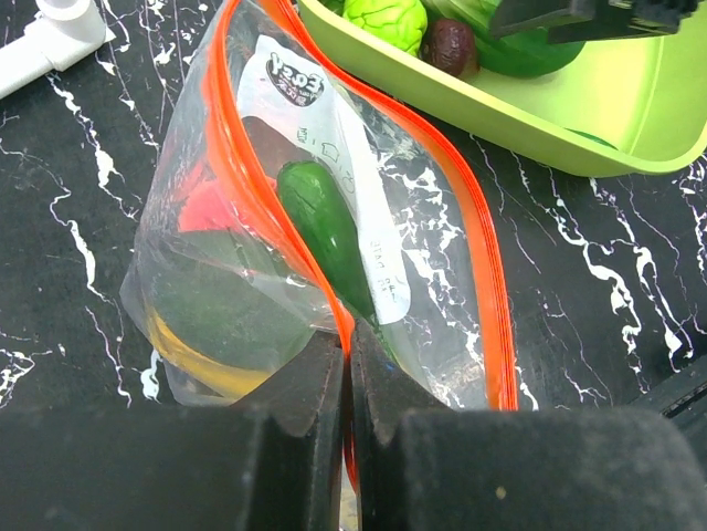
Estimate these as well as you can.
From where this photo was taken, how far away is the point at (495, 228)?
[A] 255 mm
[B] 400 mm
B
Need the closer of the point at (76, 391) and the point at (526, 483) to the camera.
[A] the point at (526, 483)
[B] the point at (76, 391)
A
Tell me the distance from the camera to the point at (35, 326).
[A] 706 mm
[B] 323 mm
B
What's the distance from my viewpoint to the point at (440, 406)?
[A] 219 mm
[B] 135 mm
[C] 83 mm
C
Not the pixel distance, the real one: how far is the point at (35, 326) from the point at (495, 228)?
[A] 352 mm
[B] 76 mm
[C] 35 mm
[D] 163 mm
A
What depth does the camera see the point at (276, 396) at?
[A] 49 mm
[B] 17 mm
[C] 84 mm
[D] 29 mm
C
